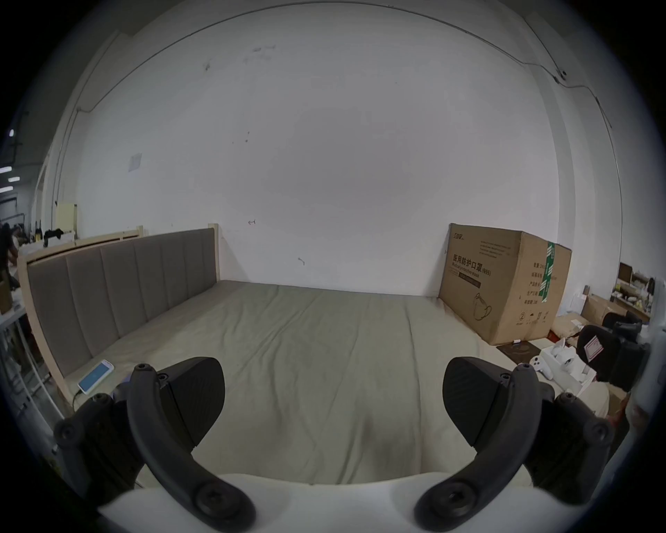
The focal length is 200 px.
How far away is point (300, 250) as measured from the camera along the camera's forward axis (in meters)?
1.187

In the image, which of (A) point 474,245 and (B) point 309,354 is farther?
(A) point 474,245

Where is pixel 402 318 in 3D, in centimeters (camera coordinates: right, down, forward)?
(33.0, 24.3, 88.6)

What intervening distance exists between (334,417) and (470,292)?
89.7 cm

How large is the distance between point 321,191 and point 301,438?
113.2cm

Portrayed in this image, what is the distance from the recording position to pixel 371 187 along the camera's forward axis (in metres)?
1.089

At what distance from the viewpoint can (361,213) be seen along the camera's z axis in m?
1.127

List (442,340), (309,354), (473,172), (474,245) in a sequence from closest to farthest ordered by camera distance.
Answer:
(309,354) → (442,340) → (474,245) → (473,172)

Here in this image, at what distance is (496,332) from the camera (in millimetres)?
626

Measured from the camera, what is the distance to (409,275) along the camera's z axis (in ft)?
3.955

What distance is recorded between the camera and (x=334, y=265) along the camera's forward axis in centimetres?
120.2

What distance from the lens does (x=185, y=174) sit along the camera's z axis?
1075 mm

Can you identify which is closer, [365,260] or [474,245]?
[474,245]

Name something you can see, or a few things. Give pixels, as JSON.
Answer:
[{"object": "phone", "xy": [95, 377]}, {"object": "grey padded headboard", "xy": [119, 288]}]

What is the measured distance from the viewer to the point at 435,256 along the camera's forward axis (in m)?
1.172

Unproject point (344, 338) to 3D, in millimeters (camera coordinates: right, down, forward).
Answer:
(44, 265, 700)

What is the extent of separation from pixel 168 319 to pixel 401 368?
932mm

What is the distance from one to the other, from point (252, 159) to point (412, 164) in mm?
1000
